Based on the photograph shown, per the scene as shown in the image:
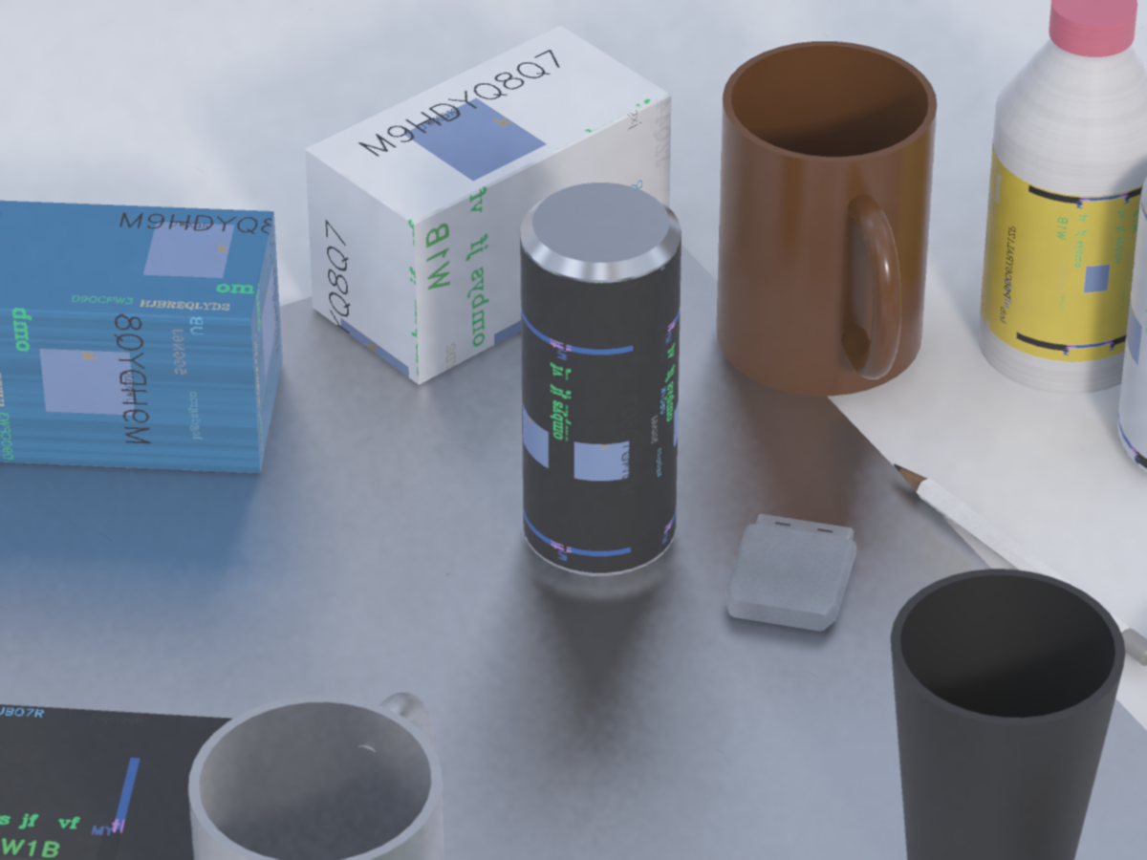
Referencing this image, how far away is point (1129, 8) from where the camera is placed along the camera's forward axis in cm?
145.3

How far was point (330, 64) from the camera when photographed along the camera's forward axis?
66.64 inches

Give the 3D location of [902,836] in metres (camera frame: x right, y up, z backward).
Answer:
(0.105, -0.130, -1.343)

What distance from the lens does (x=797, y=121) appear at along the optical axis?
1531mm

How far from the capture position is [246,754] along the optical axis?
1.25 meters

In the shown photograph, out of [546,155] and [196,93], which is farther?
[196,93]

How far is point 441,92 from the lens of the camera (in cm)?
154.2

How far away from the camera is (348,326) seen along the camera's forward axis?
5.070 feet

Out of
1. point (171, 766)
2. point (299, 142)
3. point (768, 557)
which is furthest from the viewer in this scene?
point (299, 142)

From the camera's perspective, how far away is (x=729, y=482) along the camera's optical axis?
148.2 cm

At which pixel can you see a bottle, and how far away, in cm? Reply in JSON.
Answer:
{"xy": [1066, 204], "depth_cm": 147.3}

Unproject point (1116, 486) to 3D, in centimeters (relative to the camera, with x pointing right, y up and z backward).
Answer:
(19.2, -2.0, -148.4)

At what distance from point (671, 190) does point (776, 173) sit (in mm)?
163

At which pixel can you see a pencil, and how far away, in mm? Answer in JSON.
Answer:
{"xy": [1004, 546], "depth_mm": 1443}

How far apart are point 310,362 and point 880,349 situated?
0.22m

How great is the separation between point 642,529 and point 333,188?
0.601 feet

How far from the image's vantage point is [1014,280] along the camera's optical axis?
150.4cm

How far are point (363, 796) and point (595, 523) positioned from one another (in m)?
0.19

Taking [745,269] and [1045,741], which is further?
[745,269]
